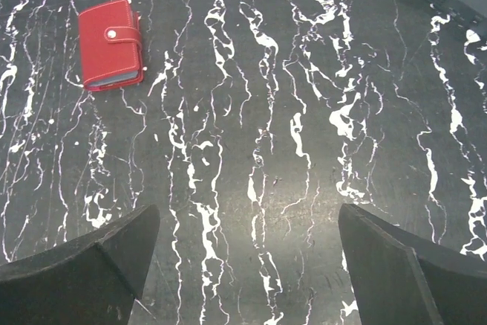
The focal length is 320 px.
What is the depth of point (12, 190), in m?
0.392
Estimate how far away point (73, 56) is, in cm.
42.5
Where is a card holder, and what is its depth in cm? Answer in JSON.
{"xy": [110, 39], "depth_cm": 39.3}
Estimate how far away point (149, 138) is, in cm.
38.9
